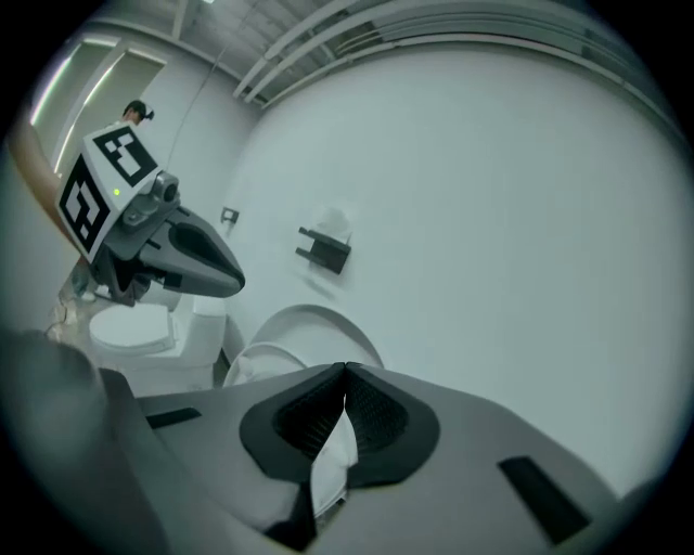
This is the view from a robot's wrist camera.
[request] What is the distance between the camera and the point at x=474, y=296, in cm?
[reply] Around 34 centimetres
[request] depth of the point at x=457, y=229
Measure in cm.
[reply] Around 38 centimetres
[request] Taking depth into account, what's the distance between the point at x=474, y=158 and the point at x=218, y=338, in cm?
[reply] Around 132 centimetres
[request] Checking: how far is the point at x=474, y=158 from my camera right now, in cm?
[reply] Around 35 centimetres
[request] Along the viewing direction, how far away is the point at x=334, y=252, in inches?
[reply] Around 21 inches
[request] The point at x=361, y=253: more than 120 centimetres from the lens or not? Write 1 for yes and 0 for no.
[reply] 0
